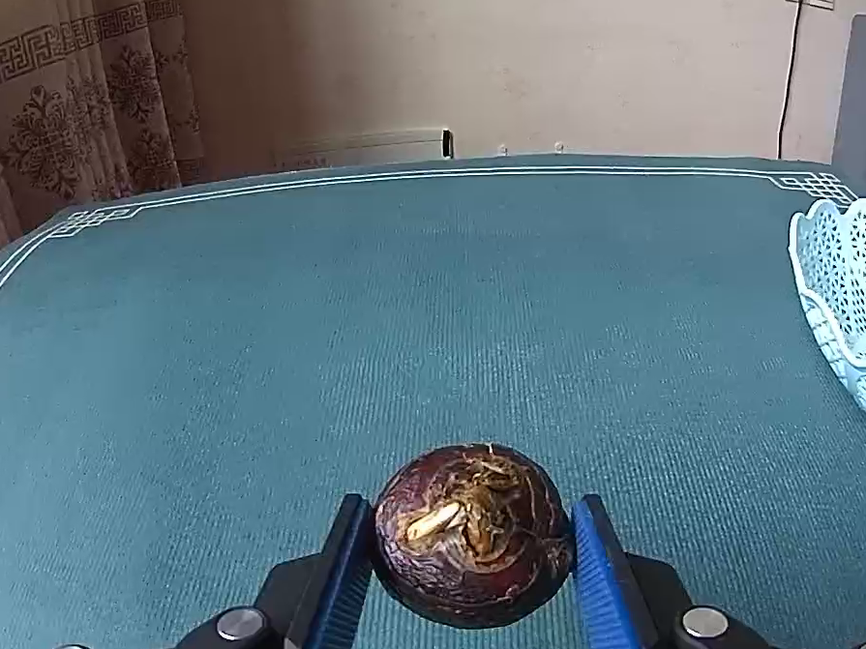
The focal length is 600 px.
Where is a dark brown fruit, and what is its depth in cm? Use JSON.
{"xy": [470, 547], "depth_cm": 10.6}
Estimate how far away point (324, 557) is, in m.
0.096
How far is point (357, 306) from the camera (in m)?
0.320
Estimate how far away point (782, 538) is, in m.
0.200
